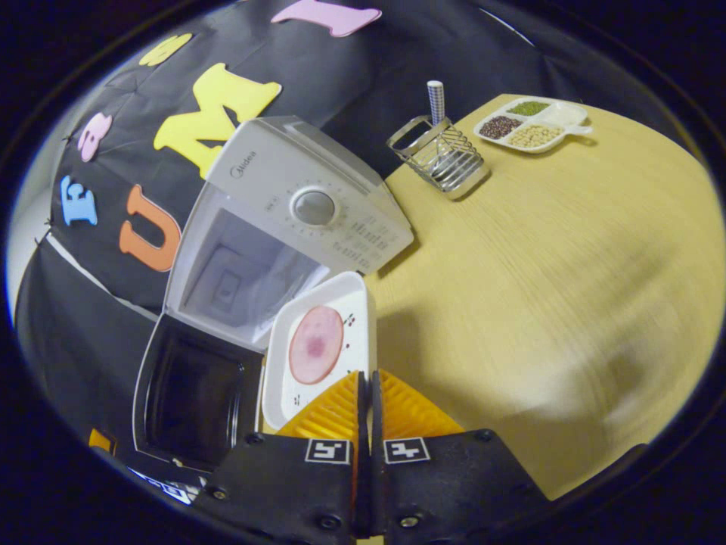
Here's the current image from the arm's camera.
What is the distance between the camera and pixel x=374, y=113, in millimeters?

439 mm

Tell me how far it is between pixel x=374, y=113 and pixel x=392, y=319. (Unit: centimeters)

50.5 cm

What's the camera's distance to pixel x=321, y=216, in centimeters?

23.3 cm

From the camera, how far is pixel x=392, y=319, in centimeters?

25.7 cm

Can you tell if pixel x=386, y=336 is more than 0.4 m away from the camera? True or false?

false

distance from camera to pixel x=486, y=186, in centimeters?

24.5 cm

